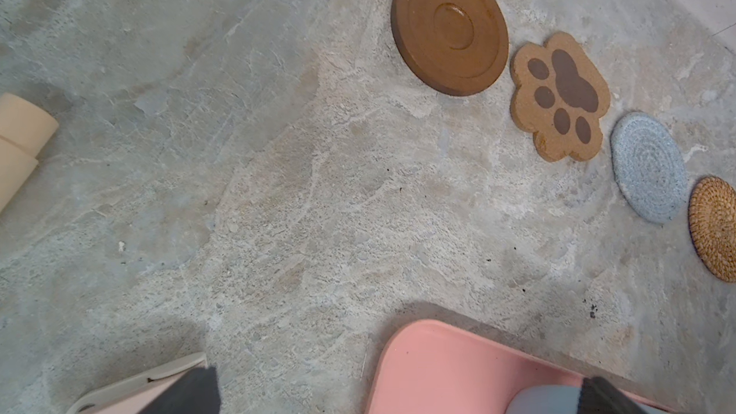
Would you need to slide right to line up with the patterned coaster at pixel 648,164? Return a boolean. True
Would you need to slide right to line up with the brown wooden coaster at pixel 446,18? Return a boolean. True
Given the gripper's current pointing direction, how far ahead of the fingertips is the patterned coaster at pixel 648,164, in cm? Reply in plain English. The fingertips would draw even with the patterned coaster at pixel 648,164 after a forward move of 29.2 centimetres.
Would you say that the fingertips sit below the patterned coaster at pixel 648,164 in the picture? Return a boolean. True.
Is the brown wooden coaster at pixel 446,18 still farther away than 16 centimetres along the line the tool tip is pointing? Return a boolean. True
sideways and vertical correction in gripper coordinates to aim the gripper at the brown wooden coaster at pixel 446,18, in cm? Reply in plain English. The sideways and vertical offset from the gripper's axis to the brown wooden coaster at pixel 446,18 is 3.6 centimetres right and 3.6 centimetres up.
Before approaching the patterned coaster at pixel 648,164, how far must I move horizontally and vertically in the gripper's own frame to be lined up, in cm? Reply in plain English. To line the gripper up with the patterned coaster at pixel 648,164 in its own frame, it should move 25.2 centimetres right and 10.0 centimetres down.
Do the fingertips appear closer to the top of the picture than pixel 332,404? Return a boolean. True.
